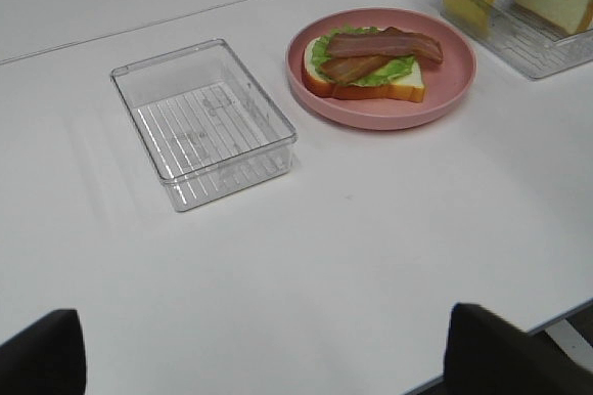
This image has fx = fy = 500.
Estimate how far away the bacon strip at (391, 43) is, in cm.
57.8
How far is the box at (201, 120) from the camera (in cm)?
52.3
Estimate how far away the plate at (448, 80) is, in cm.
54.5
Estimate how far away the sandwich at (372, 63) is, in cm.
55.6
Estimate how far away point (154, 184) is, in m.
0.497
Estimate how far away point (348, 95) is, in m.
0.557
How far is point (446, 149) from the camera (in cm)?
51.3
